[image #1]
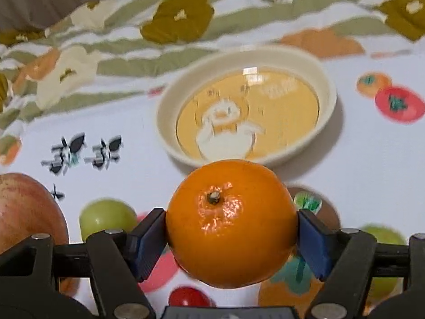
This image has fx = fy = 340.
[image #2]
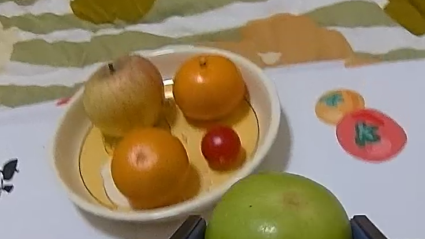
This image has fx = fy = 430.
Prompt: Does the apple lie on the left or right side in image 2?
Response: right

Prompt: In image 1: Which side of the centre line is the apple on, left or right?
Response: left

